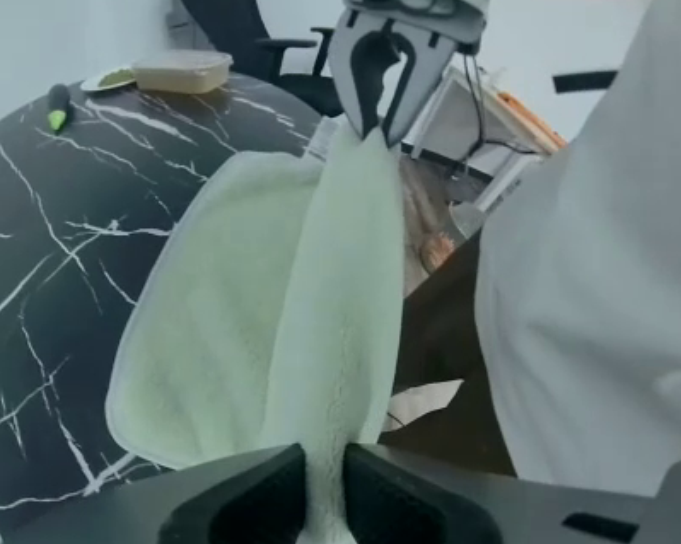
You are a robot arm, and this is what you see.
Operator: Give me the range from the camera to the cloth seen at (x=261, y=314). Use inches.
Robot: Around 7.0 in.
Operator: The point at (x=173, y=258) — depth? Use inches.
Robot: It's roughly 7.2 in from the lens.
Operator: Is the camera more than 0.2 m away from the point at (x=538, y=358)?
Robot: No.
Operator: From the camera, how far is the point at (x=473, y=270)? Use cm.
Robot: The point at (x=473, y=270) sits about 24.4 cm away.
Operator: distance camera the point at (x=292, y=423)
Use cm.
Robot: Somewhere near 9.5 cm.
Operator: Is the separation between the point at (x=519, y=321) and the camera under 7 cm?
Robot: No.
